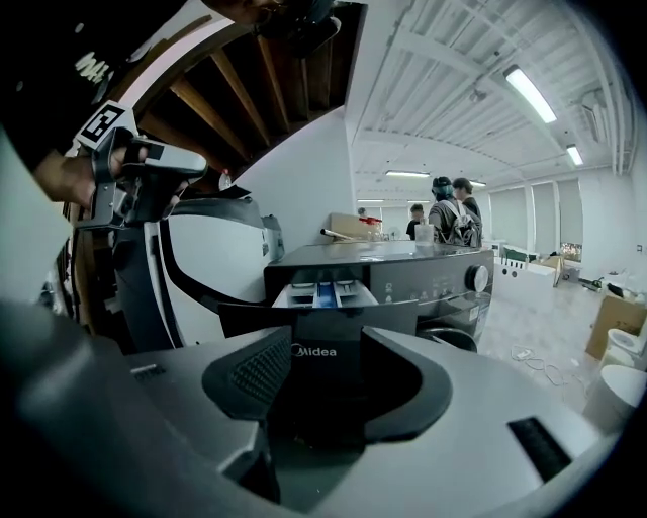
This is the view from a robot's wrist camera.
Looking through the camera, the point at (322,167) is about 1.56 meters away.
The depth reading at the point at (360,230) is 1.61 meters.
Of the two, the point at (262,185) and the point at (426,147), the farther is the point at (426,147).
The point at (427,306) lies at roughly 0.27 meters from the camera.
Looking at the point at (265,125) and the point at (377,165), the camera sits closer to the point at (265,125).
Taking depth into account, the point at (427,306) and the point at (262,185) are 1.76 meters apart.
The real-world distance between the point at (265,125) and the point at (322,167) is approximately 0.75 meters.
